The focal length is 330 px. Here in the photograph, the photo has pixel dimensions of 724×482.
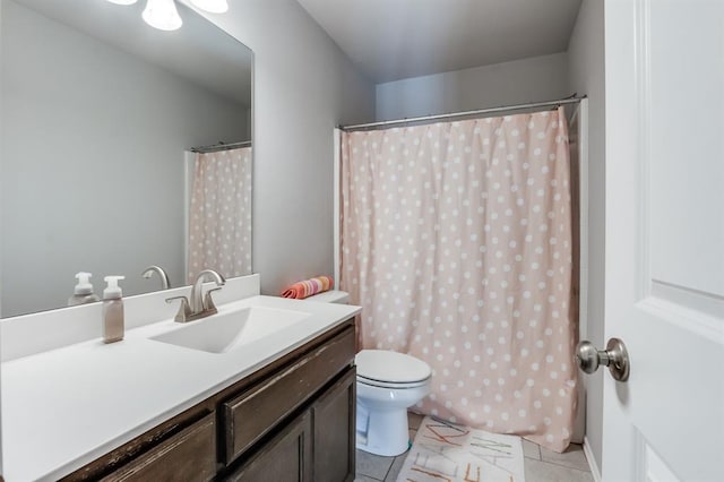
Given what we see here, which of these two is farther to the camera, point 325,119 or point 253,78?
point 325,119

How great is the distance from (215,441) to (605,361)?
81 centimetres

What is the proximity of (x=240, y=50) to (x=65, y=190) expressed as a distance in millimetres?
990

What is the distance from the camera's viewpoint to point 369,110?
2928 mm

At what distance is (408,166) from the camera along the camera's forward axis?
212cm

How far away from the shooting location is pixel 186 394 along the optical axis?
685mm

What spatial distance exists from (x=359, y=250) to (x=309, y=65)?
1207mm

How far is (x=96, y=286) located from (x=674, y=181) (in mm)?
1385

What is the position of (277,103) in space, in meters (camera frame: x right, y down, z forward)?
(-0.45, -0.73, 1.78)

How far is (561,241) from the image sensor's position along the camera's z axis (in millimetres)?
1802

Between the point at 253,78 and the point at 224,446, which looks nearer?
the point at 224,446

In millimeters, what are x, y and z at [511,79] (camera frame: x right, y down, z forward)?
(1191, -1281, 2648)

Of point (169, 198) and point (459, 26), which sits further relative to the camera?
point (459, 26)

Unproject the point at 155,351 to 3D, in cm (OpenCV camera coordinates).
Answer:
(-56, 30, 90)

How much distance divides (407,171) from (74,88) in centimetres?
162

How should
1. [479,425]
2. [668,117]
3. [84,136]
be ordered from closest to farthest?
1. [668,117]
2. [84,136]
3. [479,425]

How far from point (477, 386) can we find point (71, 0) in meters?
2.42

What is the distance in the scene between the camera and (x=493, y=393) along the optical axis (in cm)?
194

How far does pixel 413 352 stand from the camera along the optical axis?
212 cm

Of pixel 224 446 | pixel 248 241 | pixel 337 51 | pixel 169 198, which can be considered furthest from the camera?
pixel 337 51

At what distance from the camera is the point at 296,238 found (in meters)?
1.94

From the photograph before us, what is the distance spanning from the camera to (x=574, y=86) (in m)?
2.15

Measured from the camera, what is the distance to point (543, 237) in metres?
1.84
